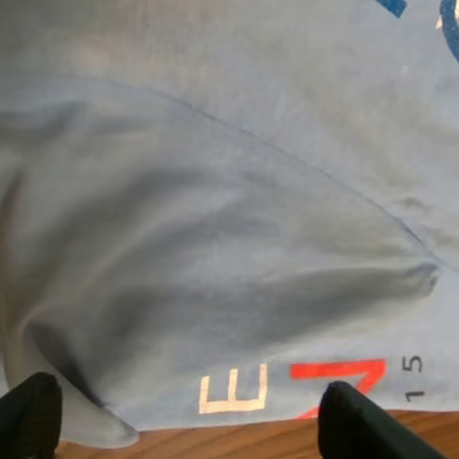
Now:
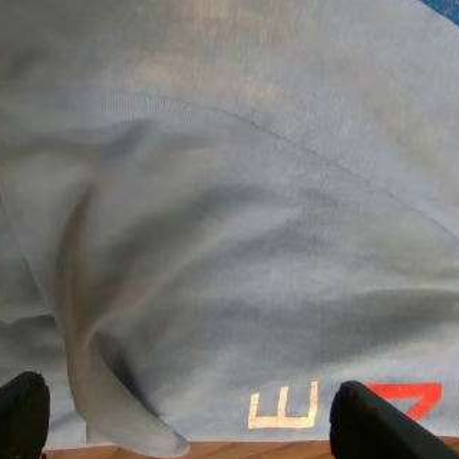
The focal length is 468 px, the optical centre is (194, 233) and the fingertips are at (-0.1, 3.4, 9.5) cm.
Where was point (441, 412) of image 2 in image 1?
[385, 386]
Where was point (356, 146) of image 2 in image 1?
[291, 127]
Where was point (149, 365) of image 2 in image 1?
[91, 354]
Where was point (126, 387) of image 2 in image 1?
[67, 378]
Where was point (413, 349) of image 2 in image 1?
[355, 326]
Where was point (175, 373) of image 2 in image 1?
[119, 362]
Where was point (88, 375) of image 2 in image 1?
[23, 367]
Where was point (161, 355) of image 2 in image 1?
[103, 343]
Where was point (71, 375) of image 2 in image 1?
[7, 368]
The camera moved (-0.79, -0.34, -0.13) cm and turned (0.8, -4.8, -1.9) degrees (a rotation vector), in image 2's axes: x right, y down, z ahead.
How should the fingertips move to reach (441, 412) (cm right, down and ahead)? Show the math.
Match in image 1: (385, 386)
Lens distortion: small, but there's too little parallax to triangulate reliably
Estimated depth ≈ 23.7 cm
Right of the camera ≈ 12.7 cm
Down from the camera ≈ 9.2 cm
From the fingertips = (right, down, depth) - fingertips = (12.7, 9.2, 23.7) - (-0.1, 3.4, 9.5) = (12.8, 5.8, 14.2) cm
Is that point where the fingertips would close? no
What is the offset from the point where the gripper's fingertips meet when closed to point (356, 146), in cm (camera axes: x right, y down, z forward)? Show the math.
Match in image 1: (291, 127)
Lens distortion: small
With the camera's turn undone = (291, 127) rotated by (-0.8, 4.8, 1.9) degrees = (336, 136)
Parallax in x = 336 - 356 = -20 px
Pixels from centre = 336 - 194 = 142 px
Depth = (focal length · move right - pixels from centre · move ahead) / parallax = (468 · (-0.79) - 142 · (-0.13)) / (-20) = (-369.72 - (-18.46)) / (-20) = -351.26 / (-20) = 17.6 cm
Right of the camera = (x - centre x) · depth / focal length = (356 - 194) · 17.6 / 468 = 6.1 cm
Down from the camera = (y - centre y) · depth / focal length = (146 - 233) · 17.6 / 468 = -3.3 cm
From the fingertips = (right, down, depth) - fingertips = (6.1, -3.3, 17.6) - (-0.1, 3.4, 9.5) = (6.2, -6.7, 8.1) cm
Is that point where the fingertips would close? no
